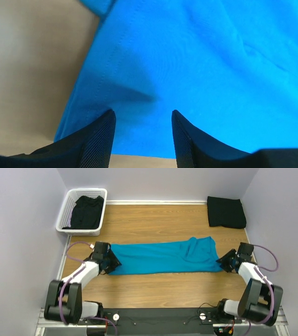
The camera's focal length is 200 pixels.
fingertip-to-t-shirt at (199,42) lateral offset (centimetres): 4.4 to the right
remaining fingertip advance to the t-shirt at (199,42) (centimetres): 4.5
